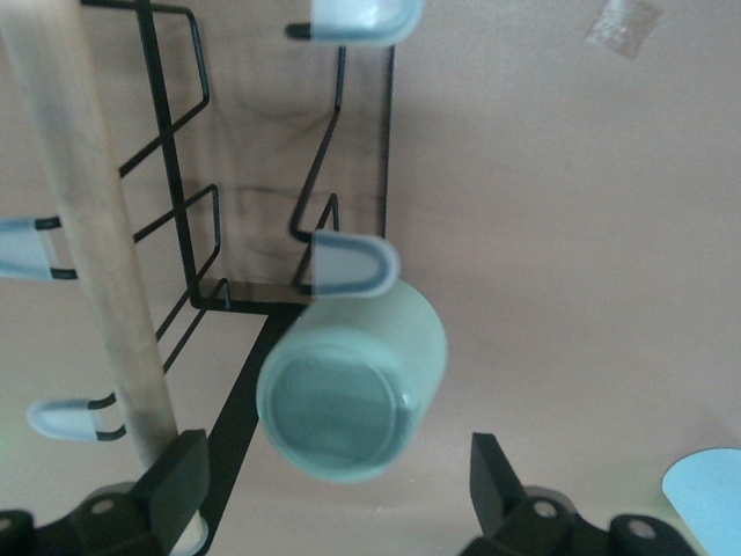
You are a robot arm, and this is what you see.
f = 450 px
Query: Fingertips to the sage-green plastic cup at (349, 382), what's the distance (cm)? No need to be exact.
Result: 2 centimetres
